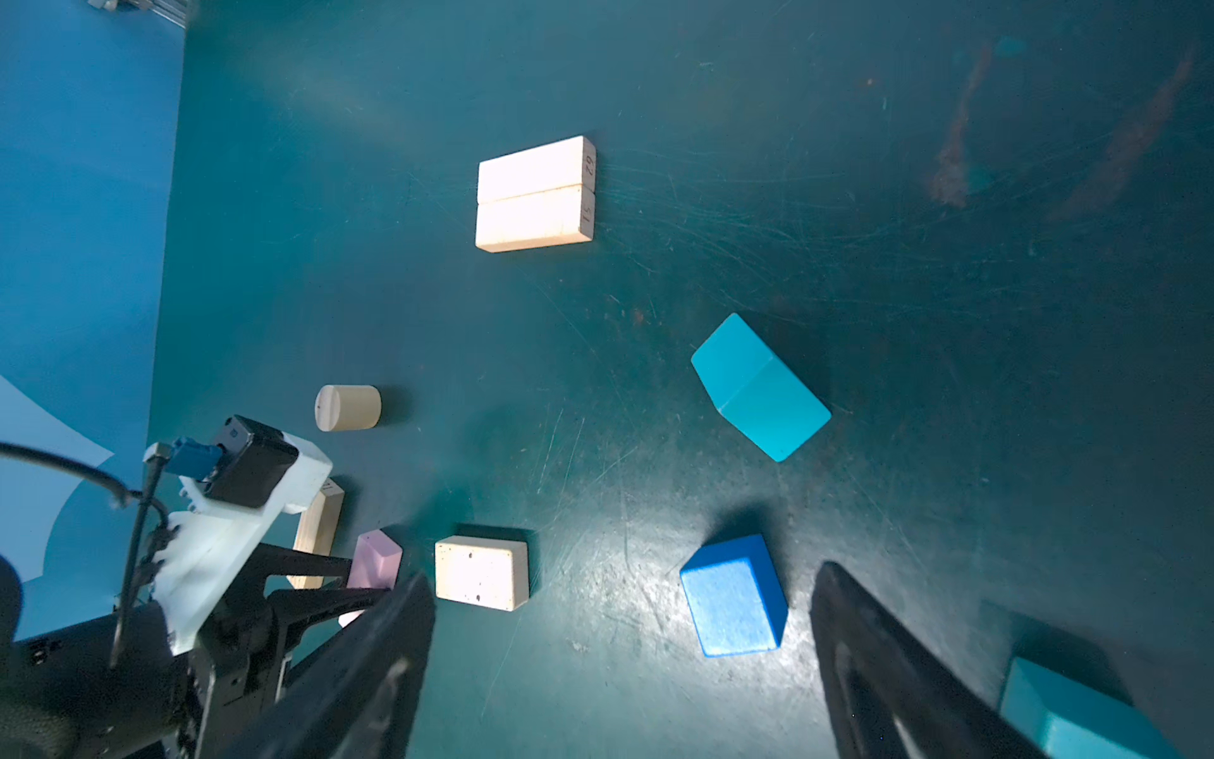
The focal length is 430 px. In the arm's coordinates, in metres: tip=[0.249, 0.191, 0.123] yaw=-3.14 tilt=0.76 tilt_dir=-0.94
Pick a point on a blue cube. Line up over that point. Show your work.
Blue cube: at (732, 595)
Where the gripper would land: (726, 497)
Gap right in the picture ~ 0.008 m
Gap up in the picture ~ -0.027 m
Picture right, in the arm's axes = (cos(yaw), sin(yaw)) = (cos(-3.14), sin(-3.14)) = (-1.000, -0.002)
Picture up, in the arm's axes = (-sin(yaw), cos(yaw)) = (0.002, -1.000)
Move = gap right * picture right + gap up * picture up = 0.008 * (-1.000, -0.002) + (-0.027) * (0.002, -1.000) = (-0.008, 0.027) m
New position = tip + move = (0.249, 0.191) + (-0.008, 0.027) = (0.241, 0.218) m
Length of the move = sqrt((-0.008)**2 + 0.027**2) = 0.028 m
Already lined up (within 0.02 m)? 0.028 >= 0.02, so no
